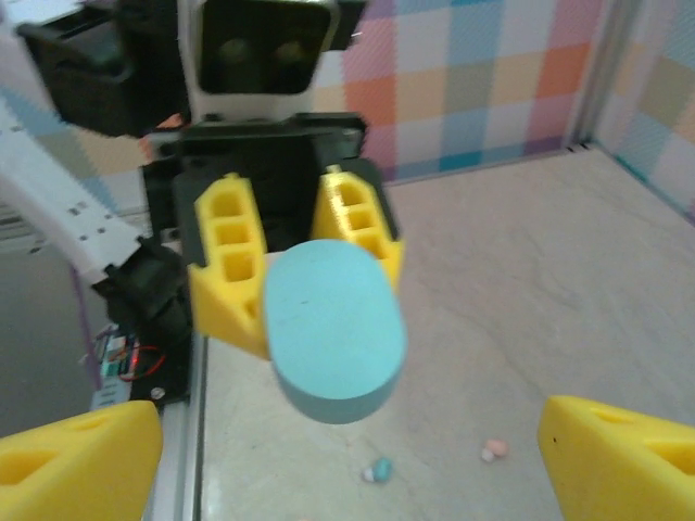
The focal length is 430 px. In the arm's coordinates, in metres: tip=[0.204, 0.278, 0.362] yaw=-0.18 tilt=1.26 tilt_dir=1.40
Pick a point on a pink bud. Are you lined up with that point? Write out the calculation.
Pink bud: pixel (495, 448)
Going straight down, the gripper lands: below the image
Offset right in the image ≈ 0.128 m
Offset up in the image ≈ 0.128 m
Image right, in the arm's axes = (cos(yaw), sin(yaw)) = (cos(-0.18), sin(-0.18)) = (0.984, -0.179)
Image up, in the arm's axes = (-sin(yaw), cos(yaw)) = (0.179, 0.984)
Move = offset right × image right + offset up × image up = 0.128 × (0.984, -0.179) + 0.128 × (0.179, 0.984) = (0.149, 0.103) m
New position = tip + move = (0.204, 0.278) + (0.149, 0.103) = (0.353, 0.381) m
Length of the move = √(0.149² + 0.103²) = 0.181 m
Lined up (within 0.02 m)? 0.181 ≥ 0.02, so no
